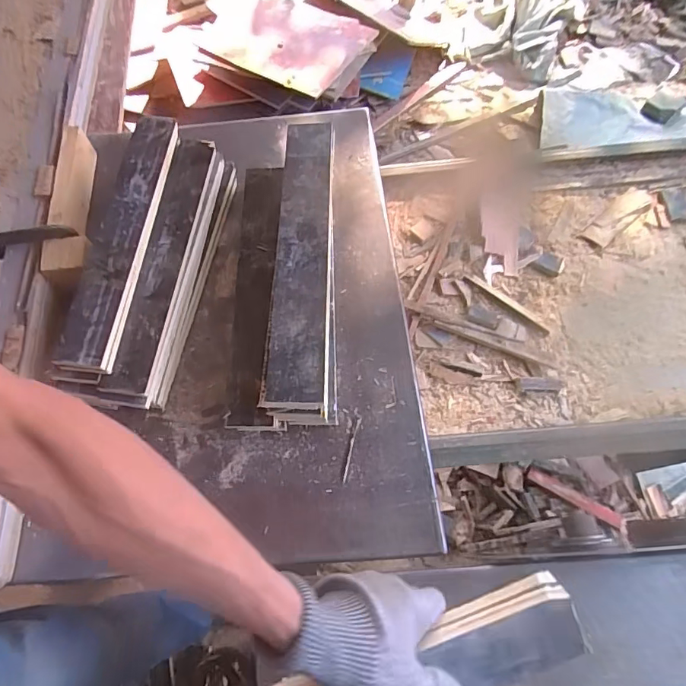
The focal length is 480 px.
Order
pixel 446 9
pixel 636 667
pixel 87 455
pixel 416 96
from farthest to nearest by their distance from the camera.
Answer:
pixel 446 9 → pixel 416 96 → pixel 636 667 → pixel 87 455

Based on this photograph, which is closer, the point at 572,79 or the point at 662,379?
the point at 662,379

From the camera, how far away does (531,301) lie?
0.795 m

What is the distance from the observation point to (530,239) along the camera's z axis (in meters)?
0.834

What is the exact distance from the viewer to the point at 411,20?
1.868m

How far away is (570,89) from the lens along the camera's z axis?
5.877 ft

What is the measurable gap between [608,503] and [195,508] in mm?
1011

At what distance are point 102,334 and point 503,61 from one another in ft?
6.209

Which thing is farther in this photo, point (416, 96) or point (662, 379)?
point (416, 96)

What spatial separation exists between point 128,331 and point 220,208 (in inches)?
10.35

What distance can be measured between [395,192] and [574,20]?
1699 mm

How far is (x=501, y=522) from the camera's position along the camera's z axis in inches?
41.72

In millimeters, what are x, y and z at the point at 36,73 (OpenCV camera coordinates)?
(-1326, -1163, 1895)

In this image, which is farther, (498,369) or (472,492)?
(472,492)

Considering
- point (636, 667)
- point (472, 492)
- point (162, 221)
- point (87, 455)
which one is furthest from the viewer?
point (472, 492)

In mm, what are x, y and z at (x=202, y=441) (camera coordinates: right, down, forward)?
(-188, 128, 614)

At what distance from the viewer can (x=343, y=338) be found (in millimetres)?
680

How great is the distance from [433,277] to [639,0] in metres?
2.164

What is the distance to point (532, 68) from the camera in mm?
1814

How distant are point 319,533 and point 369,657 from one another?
22.7 centimetres

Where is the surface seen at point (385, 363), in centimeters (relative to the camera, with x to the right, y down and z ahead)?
(5.3, 2.6, 66.0)

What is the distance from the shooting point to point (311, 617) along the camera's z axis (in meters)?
0.344

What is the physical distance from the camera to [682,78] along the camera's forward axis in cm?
191.3
